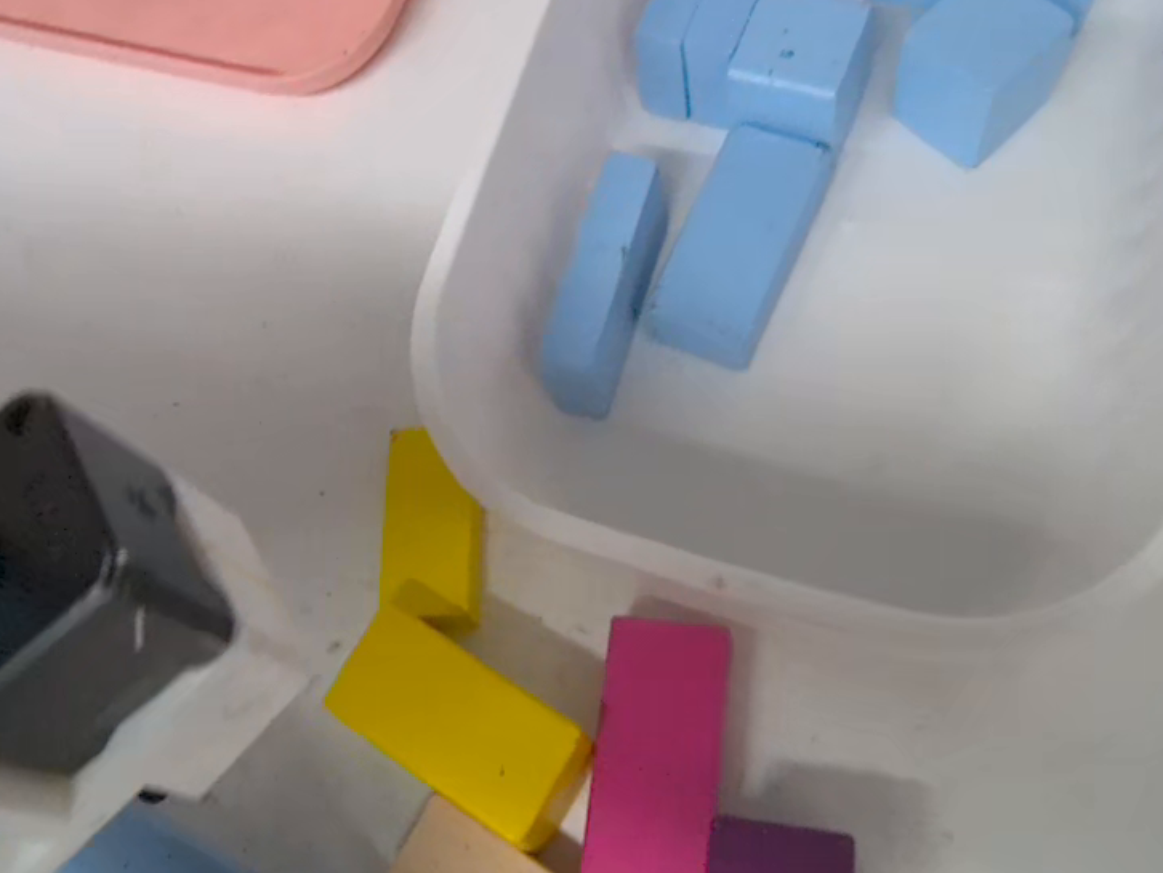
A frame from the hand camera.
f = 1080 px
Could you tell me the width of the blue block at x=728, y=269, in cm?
The blue block at x=728, y=269: about 3.1 centimetres.
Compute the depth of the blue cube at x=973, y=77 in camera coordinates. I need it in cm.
I'd estimate 27.6 centimetres.
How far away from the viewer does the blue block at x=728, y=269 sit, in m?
It's roughly 0.287 metres from the lens.
